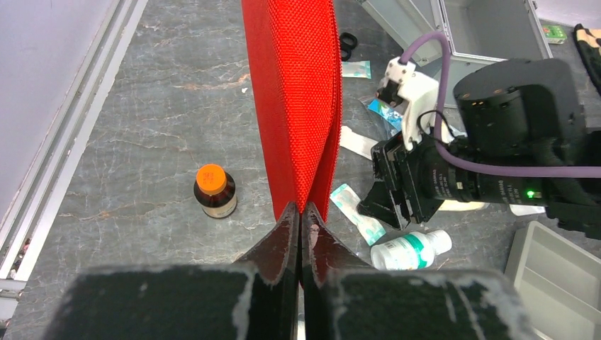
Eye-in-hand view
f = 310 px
Figure out whether the spot at pixel (x=107, y=209) or the spot at pixel (x=349, y=162) is nearer the camera.
the spot at pixel (x=107, y=209)
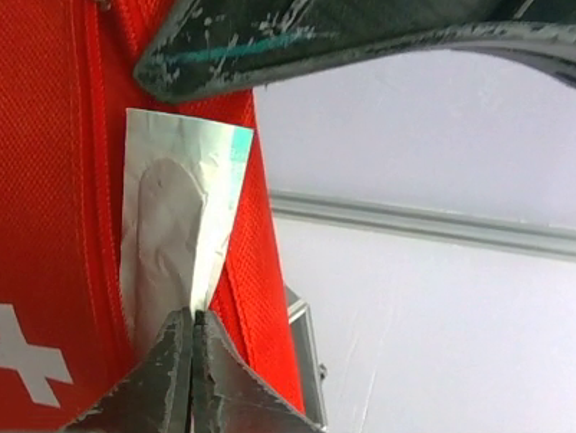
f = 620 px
Figure out whether the spot at pixel (x=537, y=213) or the spot at pixel (x=20, y=425) is nearer the camera.
the spot at pixel (x=20, y=425)
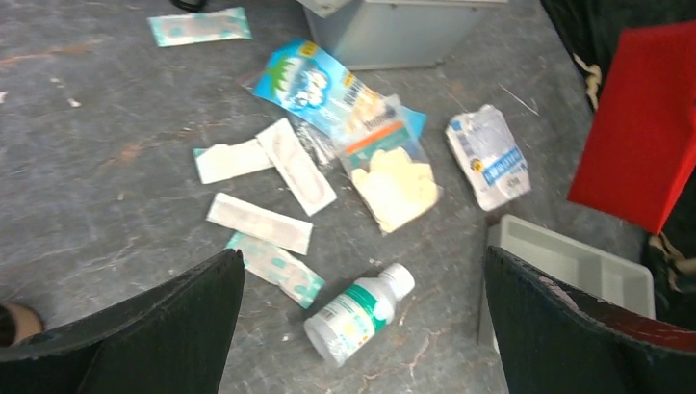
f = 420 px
Figure out whether the spot at pixel (x=402, y=372) or the spot at pixel (x=6, y=266) is nearer the camera.
the spot at pixel (x=6, y=266)
